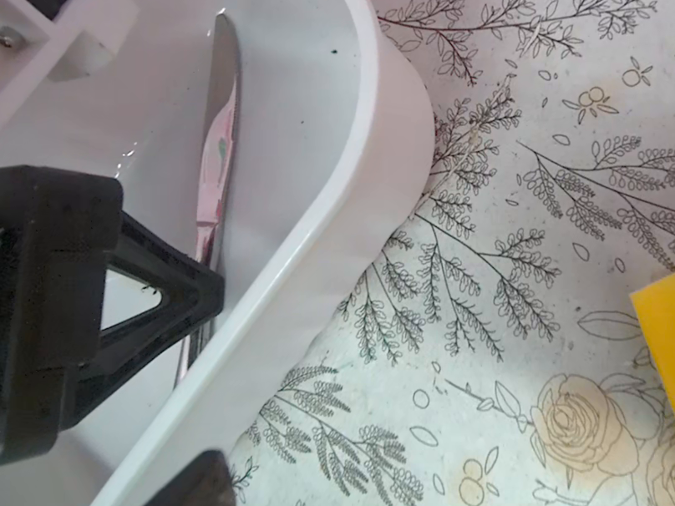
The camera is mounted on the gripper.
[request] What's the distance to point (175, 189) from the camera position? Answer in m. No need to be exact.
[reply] 0.28
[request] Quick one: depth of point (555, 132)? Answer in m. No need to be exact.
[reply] 0.18
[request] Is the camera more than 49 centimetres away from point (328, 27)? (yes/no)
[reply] no
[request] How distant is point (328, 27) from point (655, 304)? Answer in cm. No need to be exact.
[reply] 17
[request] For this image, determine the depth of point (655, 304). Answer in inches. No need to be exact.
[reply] 6
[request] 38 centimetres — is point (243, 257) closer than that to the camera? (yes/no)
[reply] yes
